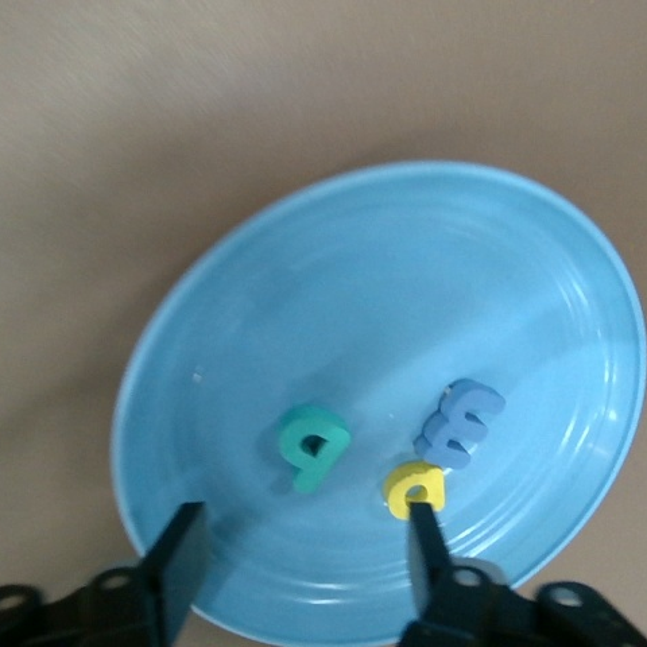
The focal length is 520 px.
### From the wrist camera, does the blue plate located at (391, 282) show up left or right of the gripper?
Looks like right.

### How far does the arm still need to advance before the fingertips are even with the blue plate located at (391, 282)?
About 30 mm.

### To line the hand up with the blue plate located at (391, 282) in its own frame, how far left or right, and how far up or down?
It's 29 mm to the right and 77 mm up.

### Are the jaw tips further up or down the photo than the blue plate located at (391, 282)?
In the photo, the jaw tips appear further down.

